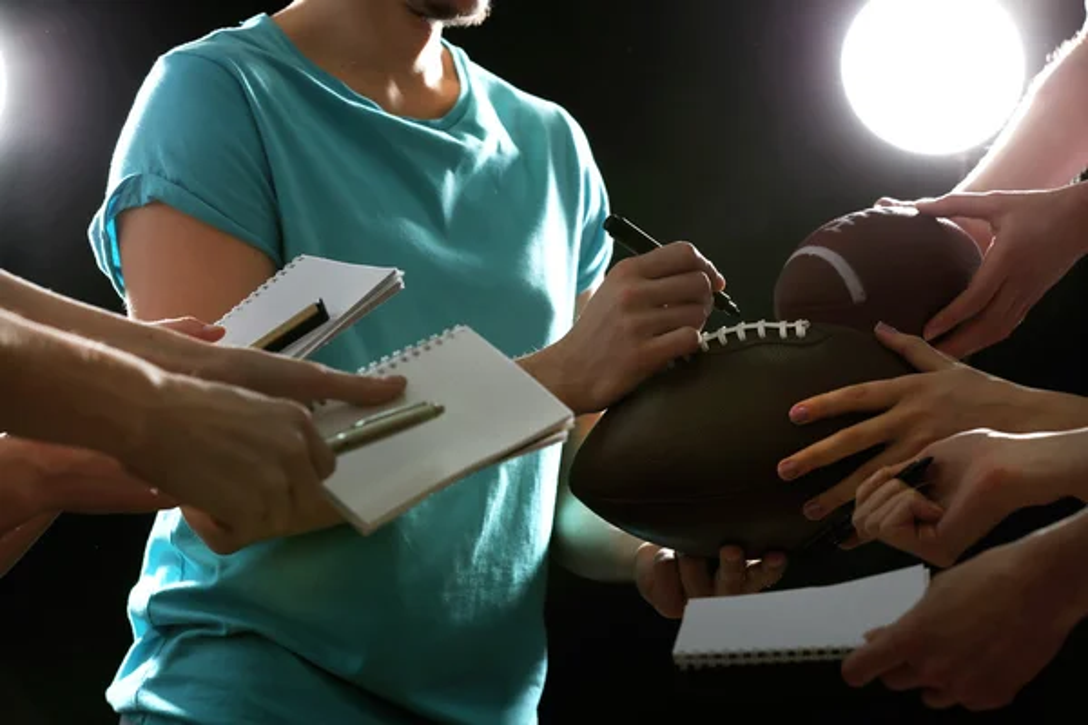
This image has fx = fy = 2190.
- the brown leather football at (x=726, y=441) depth (from camera) (centimeters): 153
- width across the brown leather football at (x=726, y=441) (centimeters): 16
